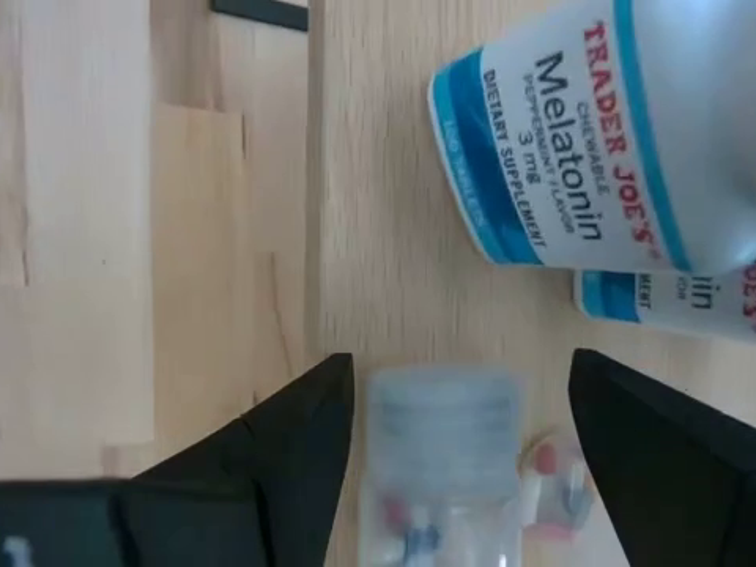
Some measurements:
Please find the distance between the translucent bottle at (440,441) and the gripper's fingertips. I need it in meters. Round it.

about 0.02 m

